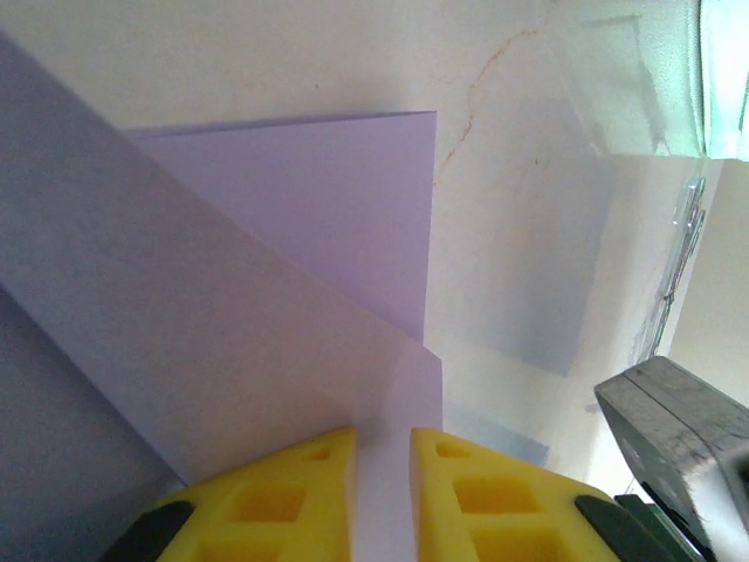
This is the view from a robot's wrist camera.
Robot, how far are your fingertips from the paper at 234,293? (Unit: m) Number only.
=> 0.046
